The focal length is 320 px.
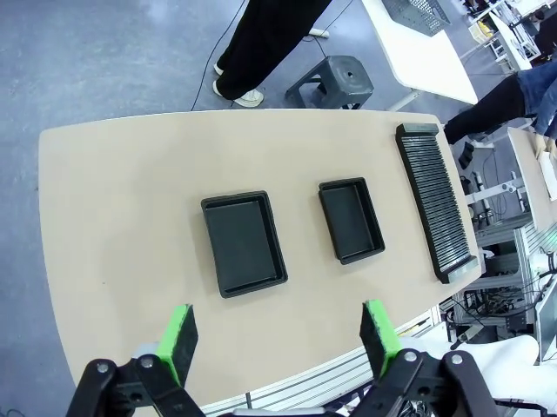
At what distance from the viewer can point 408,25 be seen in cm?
109.8

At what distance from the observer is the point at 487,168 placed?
2.748 meters

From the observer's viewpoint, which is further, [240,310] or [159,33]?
[159,33]

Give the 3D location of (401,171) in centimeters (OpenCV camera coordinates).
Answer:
(35.3, -11.9, 85.2)

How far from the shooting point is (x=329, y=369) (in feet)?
2.558

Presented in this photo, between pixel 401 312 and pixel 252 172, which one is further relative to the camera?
pixel 401 312

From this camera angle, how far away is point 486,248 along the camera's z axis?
6.142 feet

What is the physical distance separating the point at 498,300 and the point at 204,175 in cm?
239.3

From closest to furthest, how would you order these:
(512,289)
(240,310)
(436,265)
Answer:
(240,310) < (436,265) < (512,289)

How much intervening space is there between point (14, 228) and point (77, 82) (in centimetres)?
82.7

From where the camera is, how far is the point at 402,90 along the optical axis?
2349 millimetres

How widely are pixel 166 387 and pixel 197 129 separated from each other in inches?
24.18

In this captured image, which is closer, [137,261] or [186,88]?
[137,261]

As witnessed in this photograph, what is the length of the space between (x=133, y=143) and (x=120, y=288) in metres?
0.285

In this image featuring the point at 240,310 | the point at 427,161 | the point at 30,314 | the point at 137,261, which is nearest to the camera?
the point at 137,261

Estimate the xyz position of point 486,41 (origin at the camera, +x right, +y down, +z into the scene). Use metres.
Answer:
(3.073, -2.547, 3.413)

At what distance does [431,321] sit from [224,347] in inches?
29.75

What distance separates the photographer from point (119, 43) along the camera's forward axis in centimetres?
146.6

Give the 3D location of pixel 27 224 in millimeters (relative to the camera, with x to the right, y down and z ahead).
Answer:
(-1163, 55, 1117)

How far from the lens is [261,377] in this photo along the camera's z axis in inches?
22.62

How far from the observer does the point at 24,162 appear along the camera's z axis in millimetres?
1151

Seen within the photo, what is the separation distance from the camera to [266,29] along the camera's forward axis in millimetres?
1137

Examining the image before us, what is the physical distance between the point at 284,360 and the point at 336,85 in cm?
134.7
